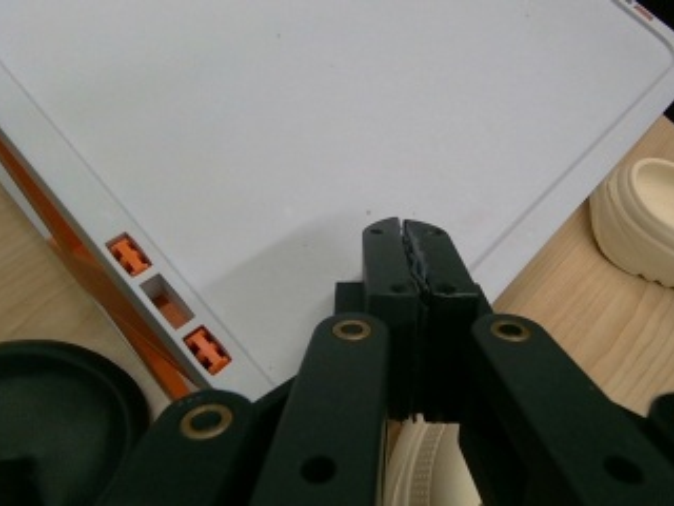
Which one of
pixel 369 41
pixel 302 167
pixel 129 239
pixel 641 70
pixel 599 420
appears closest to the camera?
pixel 599 420

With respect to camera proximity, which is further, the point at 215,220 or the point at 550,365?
the point at 215,220

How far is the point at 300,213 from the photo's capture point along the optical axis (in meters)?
0.116

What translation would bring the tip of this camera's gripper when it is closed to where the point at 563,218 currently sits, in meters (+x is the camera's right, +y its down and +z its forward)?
(0.053, -0.017, 0.021)

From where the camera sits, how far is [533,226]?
12.9 cm

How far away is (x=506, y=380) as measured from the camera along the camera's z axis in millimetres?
61

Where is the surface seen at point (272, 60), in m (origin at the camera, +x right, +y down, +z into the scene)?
(-0.019, -0.058, 0.138)

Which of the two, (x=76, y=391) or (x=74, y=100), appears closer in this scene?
(x=74, y=100)

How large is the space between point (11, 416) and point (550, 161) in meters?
0.251

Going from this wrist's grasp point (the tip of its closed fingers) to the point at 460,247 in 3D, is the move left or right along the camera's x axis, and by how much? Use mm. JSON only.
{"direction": "right", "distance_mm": 18}

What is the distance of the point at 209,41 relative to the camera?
13.5cm

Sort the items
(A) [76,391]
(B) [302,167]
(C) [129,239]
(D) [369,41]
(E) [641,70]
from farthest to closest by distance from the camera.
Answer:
(A) [76,391], (E) [641,70], (D) [369,41], (B) [302,167], (C) [129,239]

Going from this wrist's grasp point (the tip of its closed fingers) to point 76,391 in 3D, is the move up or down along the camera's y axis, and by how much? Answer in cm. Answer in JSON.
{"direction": "down", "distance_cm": 6.0}

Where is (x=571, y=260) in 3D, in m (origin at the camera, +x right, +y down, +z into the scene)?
(0.186, 0.006, 0.352)

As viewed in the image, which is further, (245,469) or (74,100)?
(74,100)

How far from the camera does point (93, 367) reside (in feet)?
0.745

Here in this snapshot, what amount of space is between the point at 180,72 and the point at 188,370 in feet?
0.265

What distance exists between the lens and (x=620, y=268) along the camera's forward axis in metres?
0.360

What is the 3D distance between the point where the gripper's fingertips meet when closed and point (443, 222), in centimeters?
2.4

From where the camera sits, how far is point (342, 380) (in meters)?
0.062

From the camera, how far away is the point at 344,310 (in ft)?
0.286

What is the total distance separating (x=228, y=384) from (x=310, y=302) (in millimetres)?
26

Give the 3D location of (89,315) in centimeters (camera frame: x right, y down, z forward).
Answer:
(-13.7, 3.4, 25.7)

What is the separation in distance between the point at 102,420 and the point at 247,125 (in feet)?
0.560

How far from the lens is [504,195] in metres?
0.134

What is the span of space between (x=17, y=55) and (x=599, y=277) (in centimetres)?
37.8

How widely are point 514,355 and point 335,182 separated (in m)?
0.072
